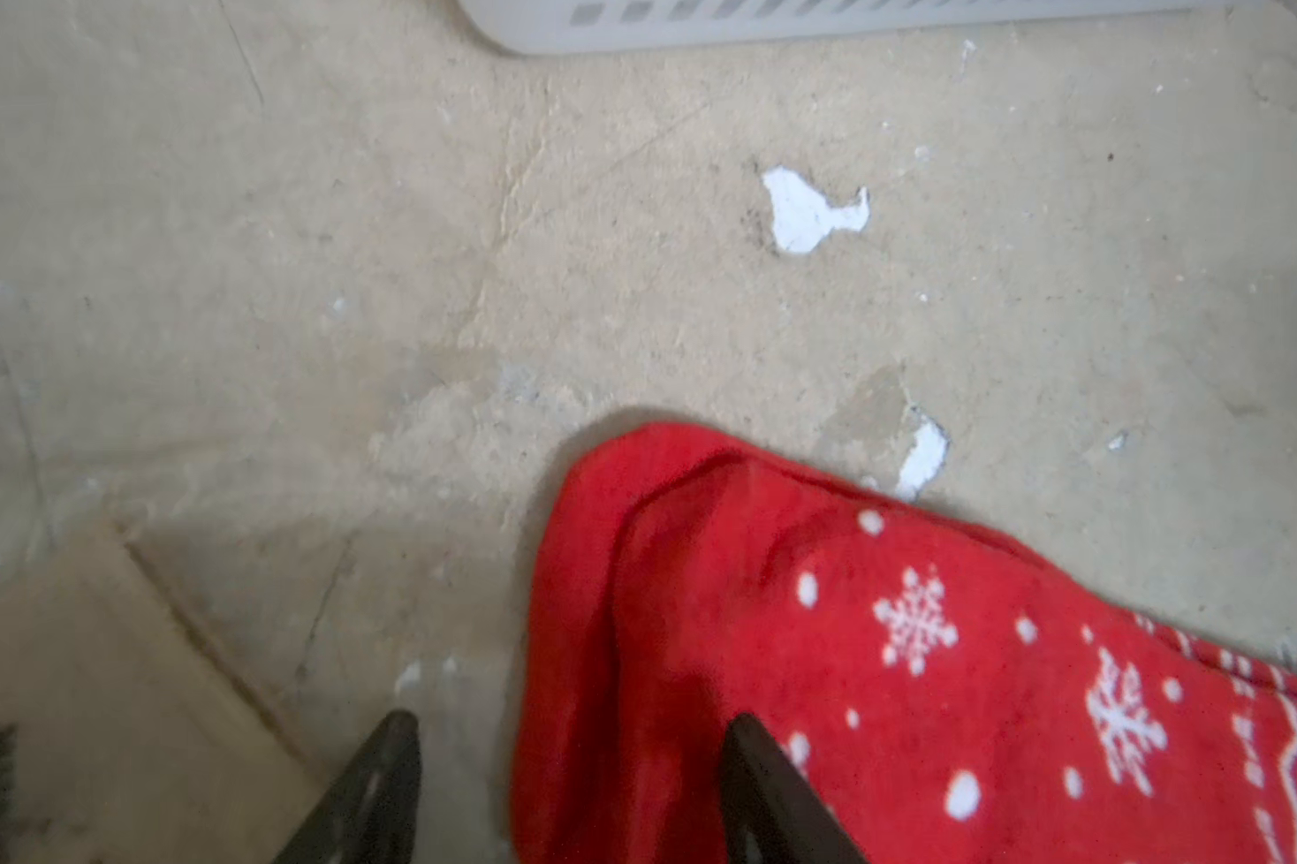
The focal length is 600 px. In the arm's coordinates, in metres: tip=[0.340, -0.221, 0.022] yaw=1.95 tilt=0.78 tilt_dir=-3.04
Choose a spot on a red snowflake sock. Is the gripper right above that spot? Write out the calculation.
Red snowflake sock: at (1093, 786)
Where the gripper would land: (572, 749)
Gap right in the image ~ 0.094 m
Gap up in the image ~ -0.008 m
Image right, in the arm's axes = (cos(yaw), sin(yaw)) = (cos(1.95), sin(1.95)) = (-0.370, 0.929)
Image up, in the arm's axes = (-sin(yaw), cos(yaw)) = (-0.929, -0.370)
Move = gap right * image right + gap up * image up = 0.094 * (-0.370, 0.929) + (-0.008) * (-0.929, -0.370) = (-0.027, 0.090) m
Target = tip + move = (0.340, -0.221) + (-0.027, 0.090) = (0.313, -0.131) m
Distance to move = sqrt((-0.027)**2 + 0.090**2) = 0.094 m
Lined up (within 0.02 m)? 0.094 >= 0.02, so no
